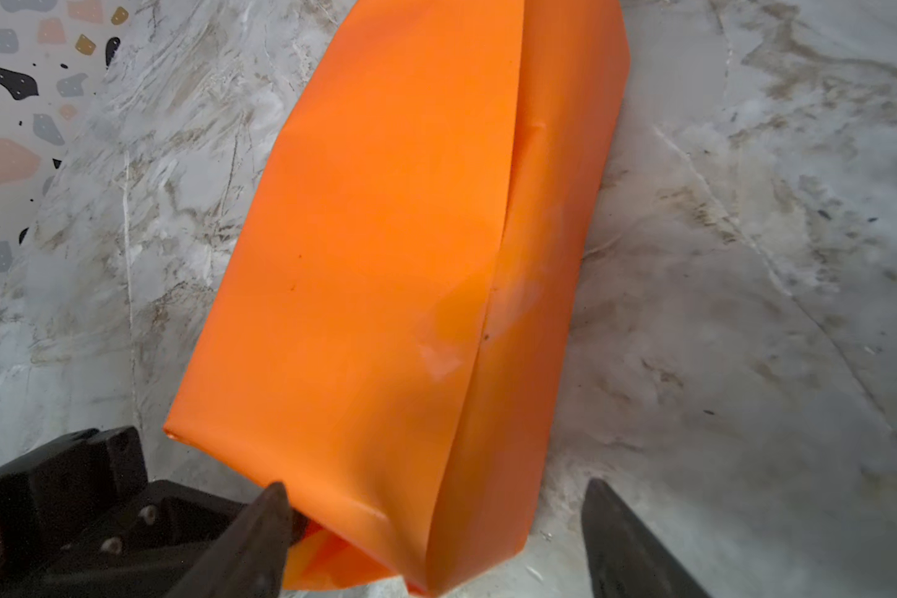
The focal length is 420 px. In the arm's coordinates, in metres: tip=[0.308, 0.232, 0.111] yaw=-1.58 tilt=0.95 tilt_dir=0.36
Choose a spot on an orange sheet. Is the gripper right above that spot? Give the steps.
Orange sheet: at (369, 385)
Where the gripper would land: (468, 496)
Gap right in the image ≈ -0.029 m
Gap up in the image ≈ 0.027 m
Image right, in the arm's axes = (cos(yaw), sin(yaw)) = (cos(-1.58), sin(-1.58)) = (-0.009, -1.000)
Image up, in the arm's axes = (-sin(yaw), cos(yaw)) = (1.000, -0.009)
Move = gap right * image right + gap up * image up = -0.029 * (-0.009, -1.000) + 0.027 * (1.000, -0.009) = (0.027, 0.029) m
Target = tip + move = (0.308, 0.232) + (0.027, 0.029) = (0.335, 0.261) m
Length of the move = sqrt(0.027^2 + 0.029^2) = 0.040 m
Lined up (within 0.02 m)? 0.040 >= 0.02, so no
